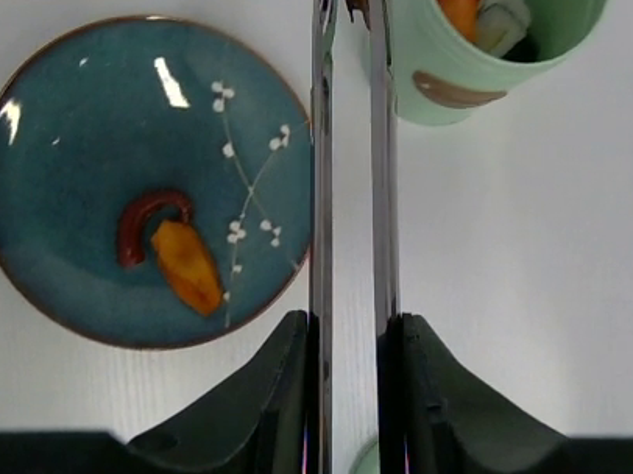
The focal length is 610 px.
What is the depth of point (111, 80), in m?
0.394
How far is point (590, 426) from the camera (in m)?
0.477
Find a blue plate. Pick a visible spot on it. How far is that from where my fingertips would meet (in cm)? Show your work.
Where the fingertips would meet: pixel (360, 326), depth: about 14.9 cm
Blue plate: pixel (133, 108), depth: about 40.3 cm
Forward = object depth - fingertip depth = 40.3 - 14.9 = 25.4 cm
Right of the fingertips: about -15.5 cm
Down from the fingertips: about -11.2 cm
Total distance = sqrt(forward^2 + right^2 + down^2) = sqrt(25.4^2 + (-15.5)^2 + (-11.2)^2) = 31.8 cm
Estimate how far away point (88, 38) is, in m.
0.381
